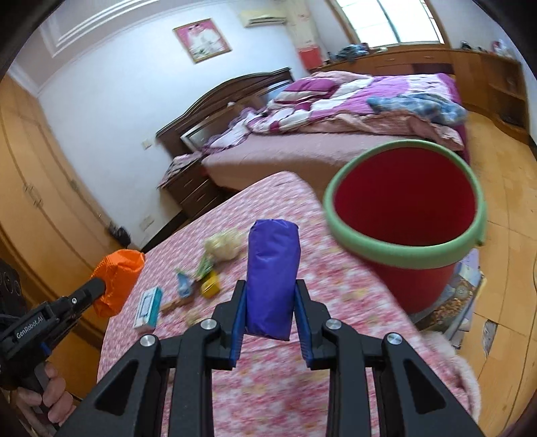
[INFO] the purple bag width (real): 2.8 centimetres.
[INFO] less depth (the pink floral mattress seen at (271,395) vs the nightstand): The pink floral mattress.
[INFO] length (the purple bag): 6.9 centimetres.
